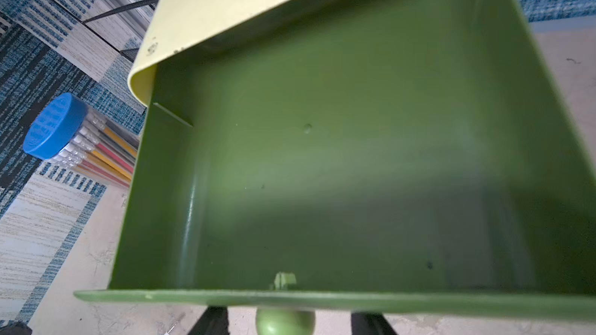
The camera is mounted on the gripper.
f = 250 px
Relative to where the gripper currently aims, the round knob at pixel <284, 332> lies 3 millimetres to the left and 7 millimetres down.
Relative to where the gripper currently aims, the green top drawer at pixel <363, 160> lies 36 millimetres to the right and 34 millimetres up.
From the lens, the green top drawer at pixel <363, 160> is about 128 millimetres away.
Looking through the camera, the round knob at pixel <284, 332> is about 96 millimetres away.
